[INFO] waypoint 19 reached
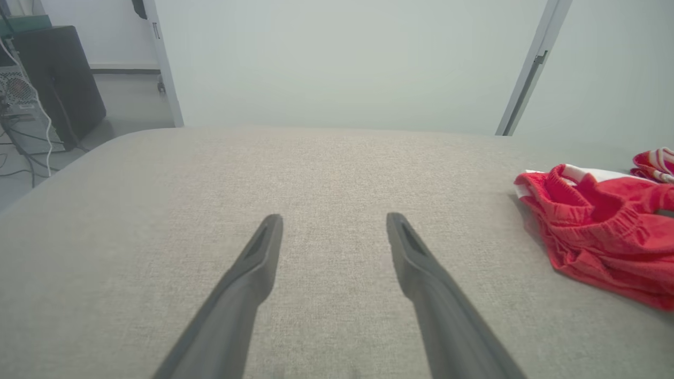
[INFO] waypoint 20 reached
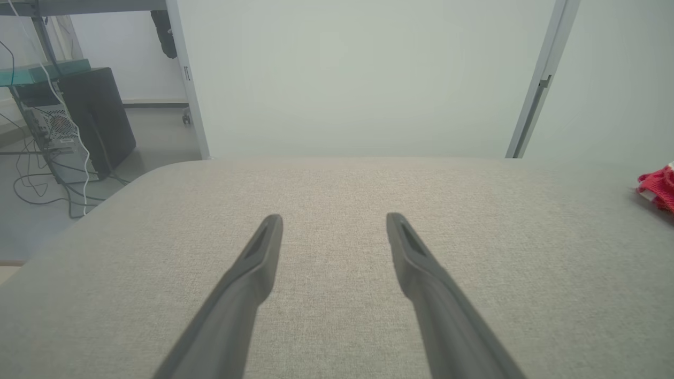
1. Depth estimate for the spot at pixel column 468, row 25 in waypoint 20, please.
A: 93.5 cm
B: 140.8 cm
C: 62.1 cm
C
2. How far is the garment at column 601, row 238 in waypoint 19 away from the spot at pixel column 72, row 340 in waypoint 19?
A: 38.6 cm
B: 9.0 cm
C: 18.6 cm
A
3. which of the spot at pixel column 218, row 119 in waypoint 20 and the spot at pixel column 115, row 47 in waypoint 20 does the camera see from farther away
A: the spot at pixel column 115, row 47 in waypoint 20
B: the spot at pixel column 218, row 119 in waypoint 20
A
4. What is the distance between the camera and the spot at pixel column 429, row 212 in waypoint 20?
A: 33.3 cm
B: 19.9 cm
A
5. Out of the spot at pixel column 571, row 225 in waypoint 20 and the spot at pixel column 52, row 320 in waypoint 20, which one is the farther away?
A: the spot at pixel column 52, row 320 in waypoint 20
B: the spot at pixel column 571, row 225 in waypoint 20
B
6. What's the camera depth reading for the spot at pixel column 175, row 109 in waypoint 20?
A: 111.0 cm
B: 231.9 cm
B
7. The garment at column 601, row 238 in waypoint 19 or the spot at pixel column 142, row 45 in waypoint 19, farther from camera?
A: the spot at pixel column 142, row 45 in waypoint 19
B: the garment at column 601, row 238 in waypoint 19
A
